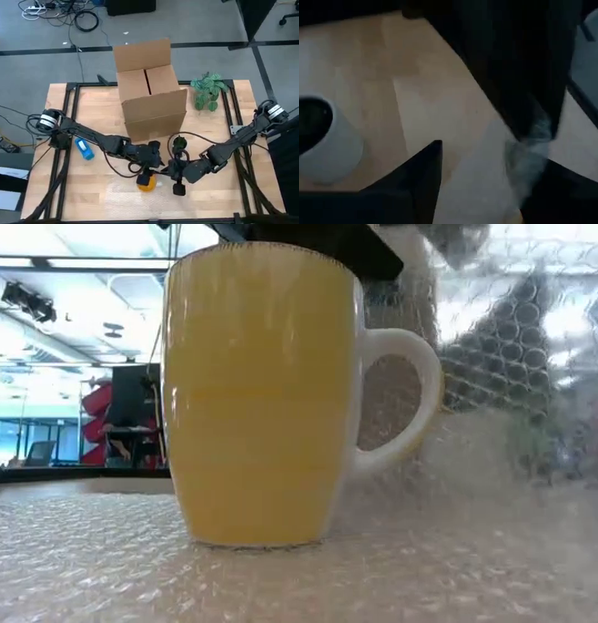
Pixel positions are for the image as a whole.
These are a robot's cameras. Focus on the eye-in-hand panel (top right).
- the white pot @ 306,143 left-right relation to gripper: left
